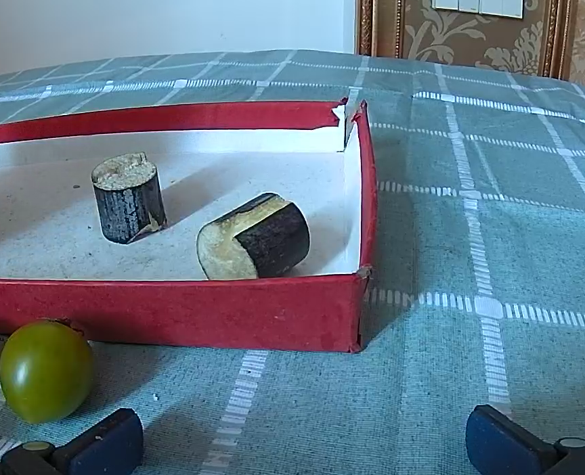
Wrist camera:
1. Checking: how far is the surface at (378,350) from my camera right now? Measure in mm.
182 mm
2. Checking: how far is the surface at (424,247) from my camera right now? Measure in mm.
239 mm
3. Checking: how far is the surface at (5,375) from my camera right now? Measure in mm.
141 mm
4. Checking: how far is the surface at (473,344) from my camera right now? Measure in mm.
183 mm
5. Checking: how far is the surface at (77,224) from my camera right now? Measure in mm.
264 mm
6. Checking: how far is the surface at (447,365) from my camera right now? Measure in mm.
174 mm
